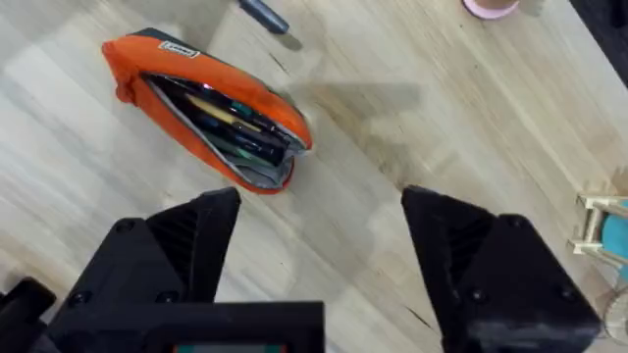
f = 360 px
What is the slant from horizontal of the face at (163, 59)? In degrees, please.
63
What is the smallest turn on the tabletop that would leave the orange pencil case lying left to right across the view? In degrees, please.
33
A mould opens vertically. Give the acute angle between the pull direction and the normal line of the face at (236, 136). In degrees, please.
14
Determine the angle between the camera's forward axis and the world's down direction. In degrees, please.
14
